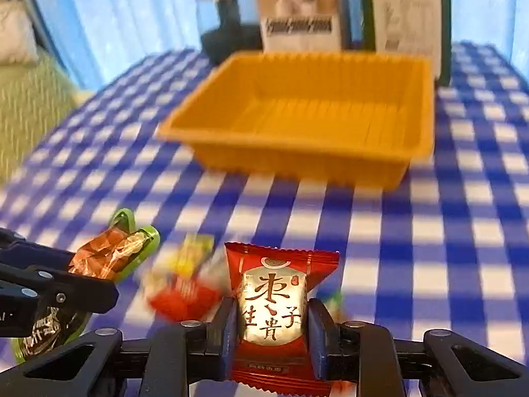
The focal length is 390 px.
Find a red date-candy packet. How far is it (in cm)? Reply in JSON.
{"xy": [273, 282], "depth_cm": 14.1}
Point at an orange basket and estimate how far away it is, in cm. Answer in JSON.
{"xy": [325, 116], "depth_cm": 48.4}
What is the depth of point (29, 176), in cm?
51.0
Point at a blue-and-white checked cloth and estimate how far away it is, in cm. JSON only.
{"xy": [510, 243], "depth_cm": 29.2}
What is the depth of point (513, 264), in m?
0.276
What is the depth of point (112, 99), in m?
0.671
